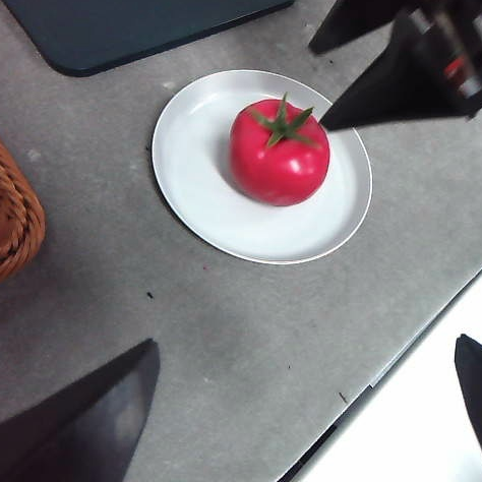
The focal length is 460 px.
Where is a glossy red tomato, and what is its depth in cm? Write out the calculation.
Location: (279, 154)
Edge pixels: (279, 99), (279, 205)
Apparent span = 205 − 99 = 106 px
Real span ≈ 8.2 cm
Depth = focal length × real span ÷ apparent span = 460 × 8.2 ÷ 106 = 35.6 cm
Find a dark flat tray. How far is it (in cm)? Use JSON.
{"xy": [128, 24], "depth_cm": 40.4}
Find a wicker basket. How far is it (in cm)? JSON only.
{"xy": [1, 213], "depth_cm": 27.1}
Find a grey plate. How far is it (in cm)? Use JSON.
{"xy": [209, 213], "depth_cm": 36.2}
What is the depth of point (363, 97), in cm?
24.1
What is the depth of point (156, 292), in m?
0.328
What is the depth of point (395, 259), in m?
0.406
